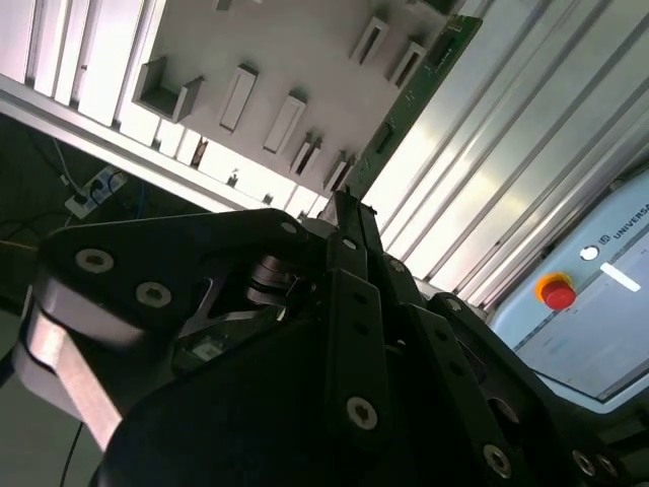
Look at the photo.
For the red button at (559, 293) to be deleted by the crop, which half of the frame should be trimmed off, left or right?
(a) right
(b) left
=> a
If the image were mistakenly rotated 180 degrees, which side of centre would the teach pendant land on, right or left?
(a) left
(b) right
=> a
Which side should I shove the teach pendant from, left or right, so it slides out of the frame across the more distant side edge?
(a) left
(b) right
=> b
